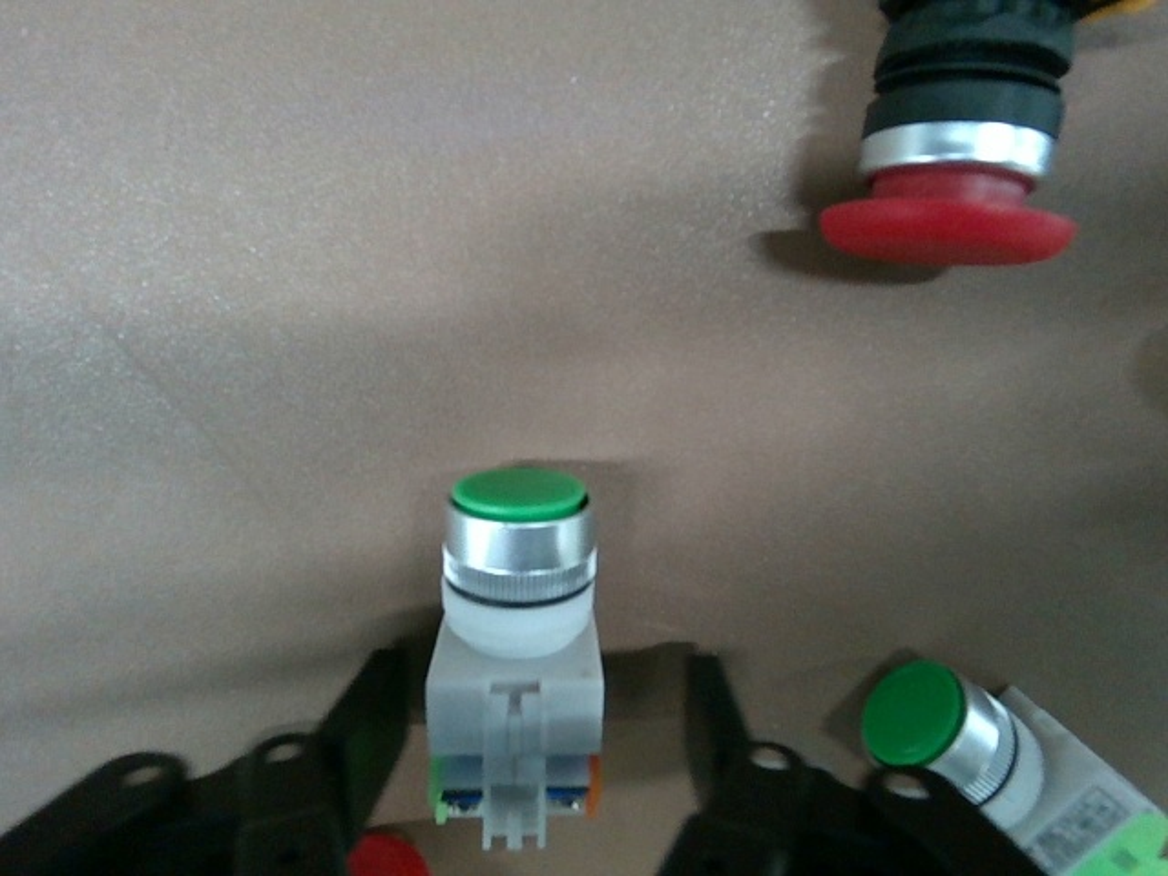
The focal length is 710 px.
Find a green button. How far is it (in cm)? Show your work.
Position in the image: (915, 712)
Edges: (864, 713), (964, 713)
Apparent size = 964 − 864 = 100 px
True size ≈ 2.2 cm
Distance from the camera = focal length × true size / apparent size = 710 × 2.2 / 100 = 15.6 cm
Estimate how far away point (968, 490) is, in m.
0.151
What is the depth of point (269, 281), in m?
0.131
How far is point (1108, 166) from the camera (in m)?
0.135
